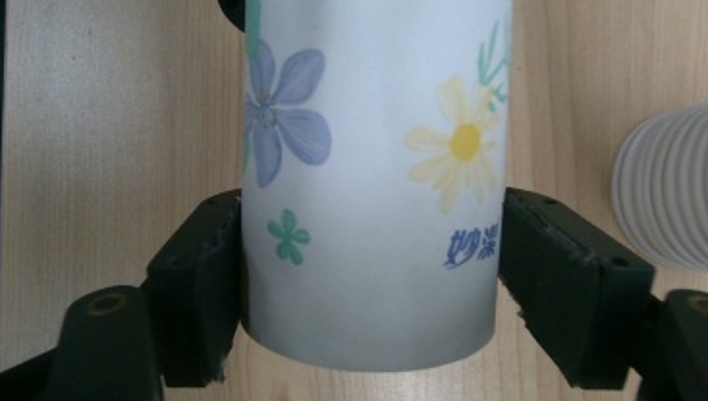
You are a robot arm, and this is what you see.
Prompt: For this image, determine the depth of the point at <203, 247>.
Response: 71 mm

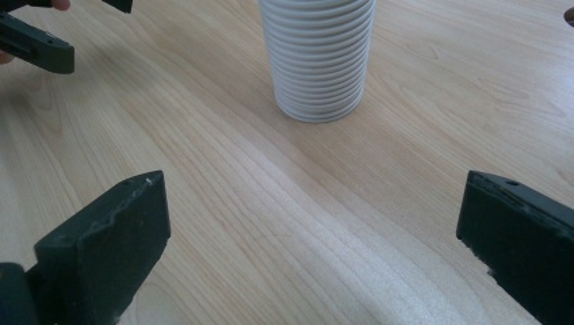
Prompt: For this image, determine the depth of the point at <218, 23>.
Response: 327 mm

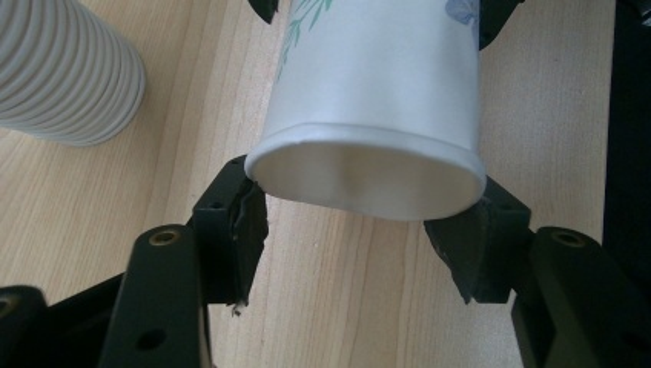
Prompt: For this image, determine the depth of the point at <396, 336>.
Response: 161 mm

